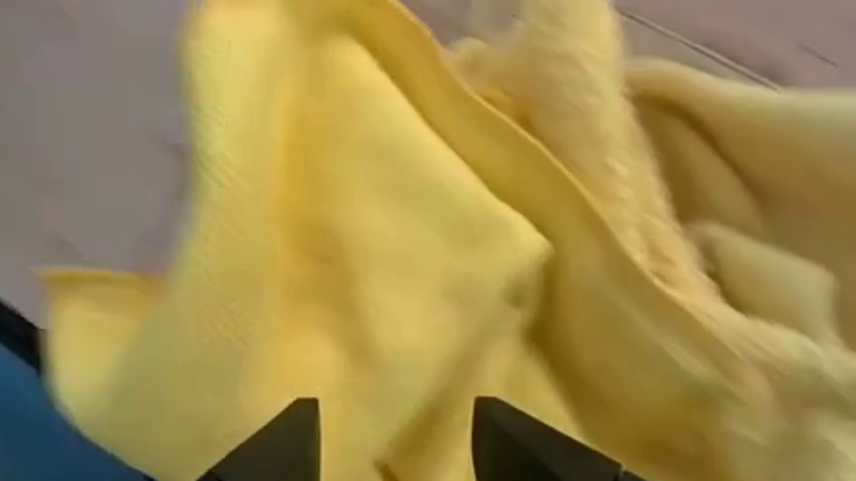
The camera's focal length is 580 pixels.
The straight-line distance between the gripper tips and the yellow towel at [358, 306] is 54 millimetres.
